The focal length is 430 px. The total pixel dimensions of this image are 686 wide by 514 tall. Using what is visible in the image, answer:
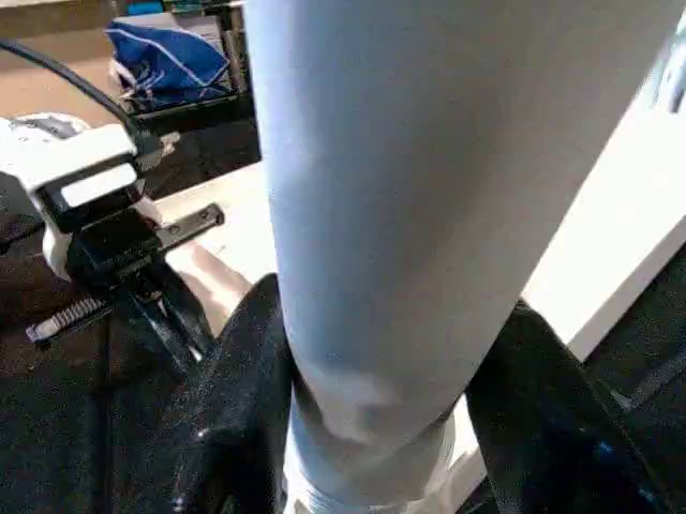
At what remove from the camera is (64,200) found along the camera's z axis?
244mm

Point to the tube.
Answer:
[375, 246]

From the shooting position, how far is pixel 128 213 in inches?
11.27

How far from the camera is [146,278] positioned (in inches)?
11.27
